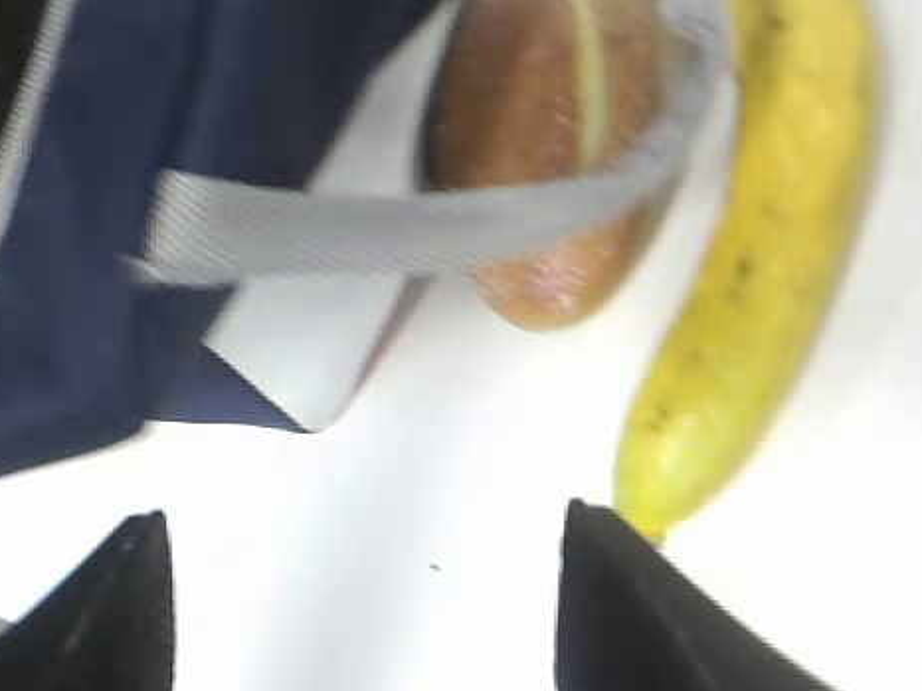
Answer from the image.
Question: Which way is the banana located at x=826, y=107 from the hand, and how far along each of the hand's axes? In mm, please. Reply in plain English.
Answer: To get to the banana located at x=826, y=107: 119 millimetres to the right, 33 millimetres up and 146 millimetres forward.

